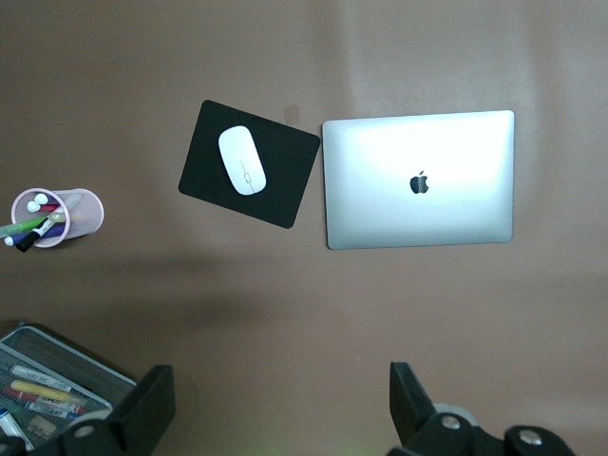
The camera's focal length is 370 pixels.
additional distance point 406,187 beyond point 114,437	19.5 in
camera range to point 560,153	23.0 in
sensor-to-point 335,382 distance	26.0 in
